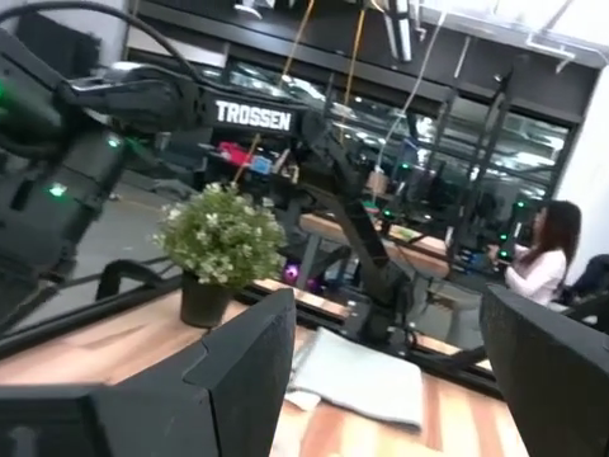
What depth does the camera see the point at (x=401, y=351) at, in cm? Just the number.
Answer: 71.6
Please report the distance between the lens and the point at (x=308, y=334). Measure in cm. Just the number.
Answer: 73.3
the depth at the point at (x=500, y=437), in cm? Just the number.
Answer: 56.6
